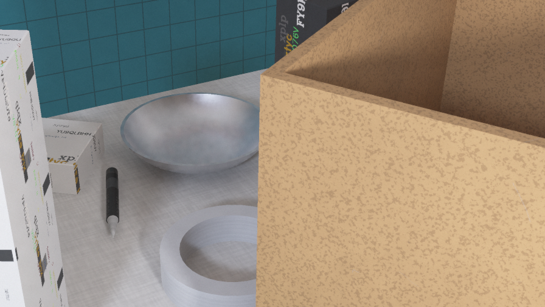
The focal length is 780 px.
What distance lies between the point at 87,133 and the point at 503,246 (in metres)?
0.44

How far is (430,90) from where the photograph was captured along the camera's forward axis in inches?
23.12

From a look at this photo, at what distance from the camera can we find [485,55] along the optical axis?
59.5cm

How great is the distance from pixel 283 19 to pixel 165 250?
0.590 feet

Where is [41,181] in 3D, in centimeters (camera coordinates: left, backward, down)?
(12.8, -43.1, 1.5)

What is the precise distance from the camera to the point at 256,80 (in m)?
0.84

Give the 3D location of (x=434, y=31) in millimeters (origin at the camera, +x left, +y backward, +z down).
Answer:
(-115, -552, -86)

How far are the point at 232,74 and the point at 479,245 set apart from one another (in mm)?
833

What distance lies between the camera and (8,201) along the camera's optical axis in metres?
0.37

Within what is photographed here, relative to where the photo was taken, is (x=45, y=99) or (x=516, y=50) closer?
(x=516, y=50)

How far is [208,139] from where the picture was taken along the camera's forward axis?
718 millimetres

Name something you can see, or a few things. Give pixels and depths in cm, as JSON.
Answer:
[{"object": "bowl", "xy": [193, 132], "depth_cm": 72.9}, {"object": "pen", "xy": [112, 199], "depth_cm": 62.1}]

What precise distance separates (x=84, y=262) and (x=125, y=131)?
0.15m

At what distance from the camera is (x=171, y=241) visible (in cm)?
55.4

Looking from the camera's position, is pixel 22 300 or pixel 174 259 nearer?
pixel 22 300

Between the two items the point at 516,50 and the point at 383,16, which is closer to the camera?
the point at 383,16

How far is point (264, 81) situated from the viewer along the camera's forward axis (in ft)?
1.11

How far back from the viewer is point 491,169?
0.30 metres
